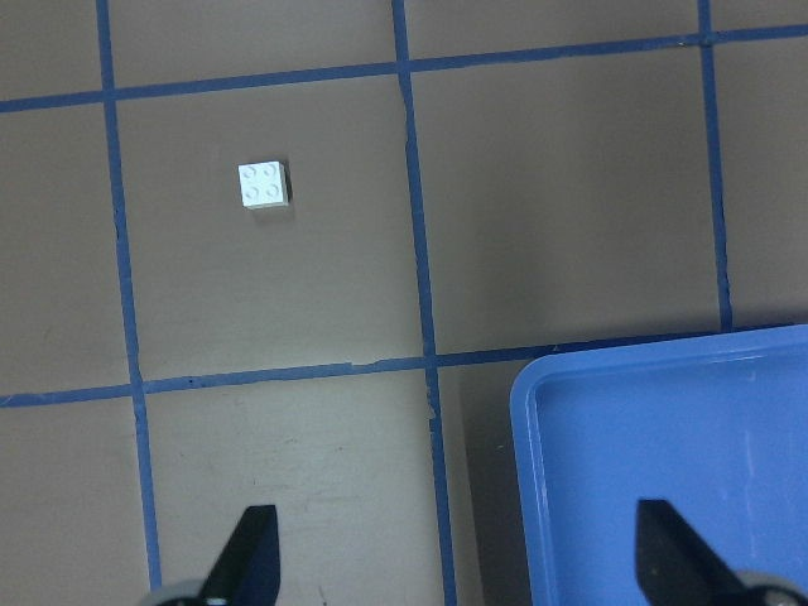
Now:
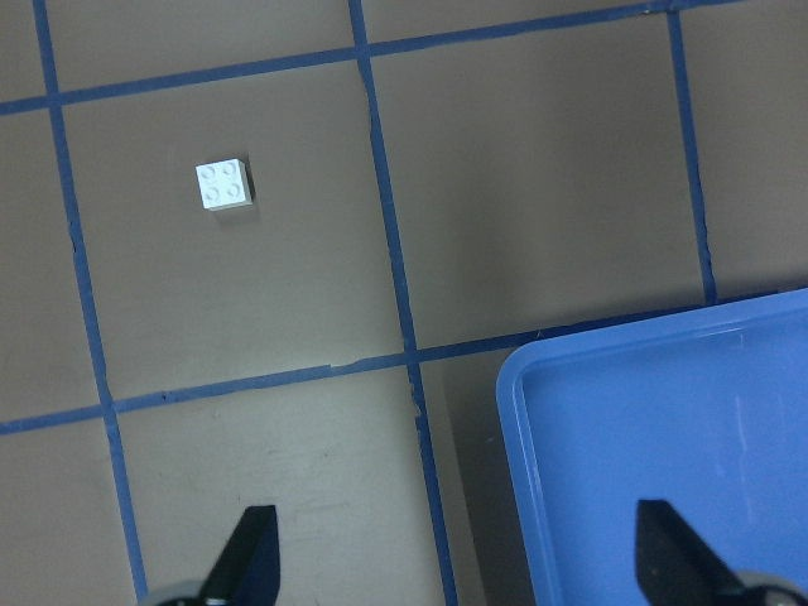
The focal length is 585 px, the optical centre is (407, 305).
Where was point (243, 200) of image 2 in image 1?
[280, 200]
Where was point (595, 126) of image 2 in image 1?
[623, 151]
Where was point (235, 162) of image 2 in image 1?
[275, 164]
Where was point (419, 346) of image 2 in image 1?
[438, 351]
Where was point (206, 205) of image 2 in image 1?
[245, 203]
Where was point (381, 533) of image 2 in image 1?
[389, 529]
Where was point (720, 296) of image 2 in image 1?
[736, 324]
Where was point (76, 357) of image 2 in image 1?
[112, 338]
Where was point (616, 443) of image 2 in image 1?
[624, 460]
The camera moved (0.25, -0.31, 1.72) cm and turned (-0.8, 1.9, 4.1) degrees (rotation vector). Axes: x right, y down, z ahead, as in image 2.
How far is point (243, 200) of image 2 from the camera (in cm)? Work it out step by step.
Match in image 1: (280, 200)
Lens distortion: small
Without the rotation = (280, 200) rotated by (0.8, -1.9, -4.1) degrees = (252, 201)
Disparity in x = 252 - 243 = 9 px, too small to triangulate
Estimated depth ≈ 43.5 cm
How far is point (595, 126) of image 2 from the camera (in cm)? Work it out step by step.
Match in image 1: (623, 151)
Lens distortion: small
Without the rotation = (623, 151) rotated by (0.8, -1.9, -4.1) degrees = (590, 130)
Disparity in x = 590 - 595 = -5 px, too small to triangulate
Estimated depth ≈ 45.6 cm
